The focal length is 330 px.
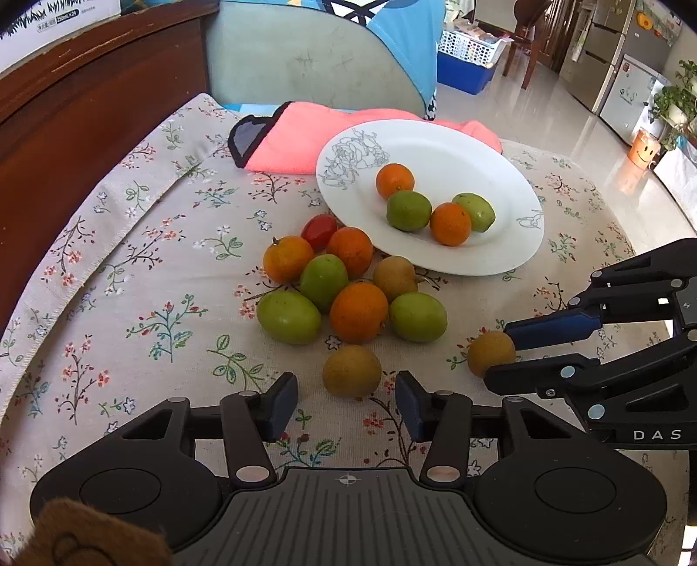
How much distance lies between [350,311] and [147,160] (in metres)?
0.245

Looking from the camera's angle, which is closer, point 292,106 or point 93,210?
point 93,210

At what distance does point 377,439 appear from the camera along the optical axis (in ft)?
0.513

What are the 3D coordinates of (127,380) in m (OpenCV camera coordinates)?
(-0.133, 0.048, 0.158)

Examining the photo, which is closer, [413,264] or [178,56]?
[413,264]

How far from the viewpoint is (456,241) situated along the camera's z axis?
0.220 meters

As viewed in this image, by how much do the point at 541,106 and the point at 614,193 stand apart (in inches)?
36.16

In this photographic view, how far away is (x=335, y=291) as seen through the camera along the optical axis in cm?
17.9

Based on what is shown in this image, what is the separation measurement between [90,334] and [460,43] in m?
1.849

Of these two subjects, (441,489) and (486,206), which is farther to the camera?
(486,206)

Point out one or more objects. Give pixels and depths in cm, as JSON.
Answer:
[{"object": "pink oven mitt", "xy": [288, 139], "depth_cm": 27.3}, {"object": "floral tablecloth", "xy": [131, 227], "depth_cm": 22.1}, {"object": "white plate", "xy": [436, 144], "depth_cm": 30.1}, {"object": "small red tomato", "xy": [319, 231], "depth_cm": 21.4}]

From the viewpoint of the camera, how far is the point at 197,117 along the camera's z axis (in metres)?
0.309

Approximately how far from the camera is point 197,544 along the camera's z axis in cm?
3.6

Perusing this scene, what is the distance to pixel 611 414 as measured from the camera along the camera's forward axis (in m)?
0.084

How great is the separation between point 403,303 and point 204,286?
127 mm

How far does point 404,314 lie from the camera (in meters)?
0.174

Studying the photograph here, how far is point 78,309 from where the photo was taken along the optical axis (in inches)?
7.15

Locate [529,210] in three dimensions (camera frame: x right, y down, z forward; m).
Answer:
(0.163, -0.081, 0.254)
